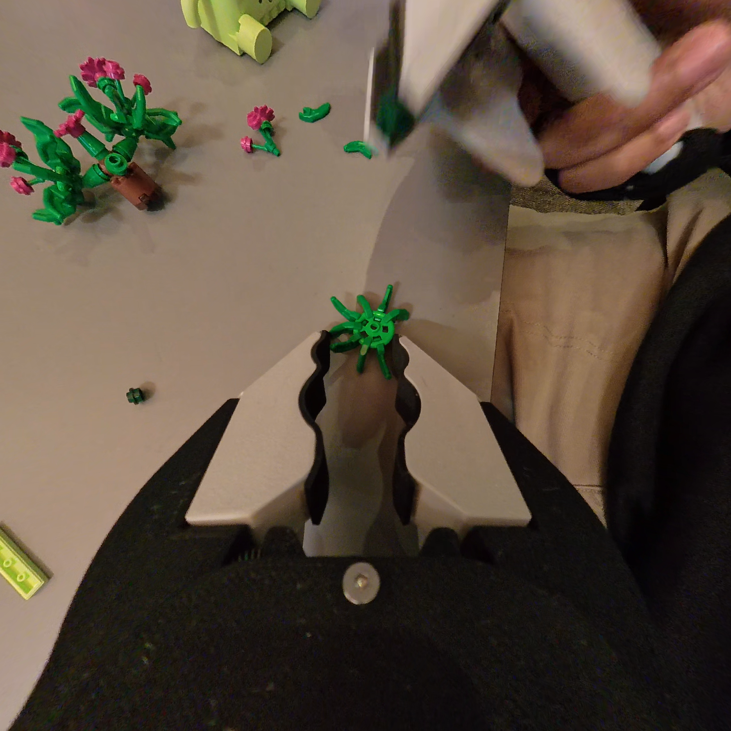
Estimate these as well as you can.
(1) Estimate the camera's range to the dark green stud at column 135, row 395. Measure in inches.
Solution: 5.4
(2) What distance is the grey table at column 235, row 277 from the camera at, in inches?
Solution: 6.3
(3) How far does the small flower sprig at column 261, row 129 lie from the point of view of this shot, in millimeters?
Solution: 172
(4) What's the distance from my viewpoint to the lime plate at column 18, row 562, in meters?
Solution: 0.123
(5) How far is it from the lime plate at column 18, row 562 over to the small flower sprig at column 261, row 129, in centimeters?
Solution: 22.5
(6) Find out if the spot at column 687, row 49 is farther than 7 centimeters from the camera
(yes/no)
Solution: Yes.
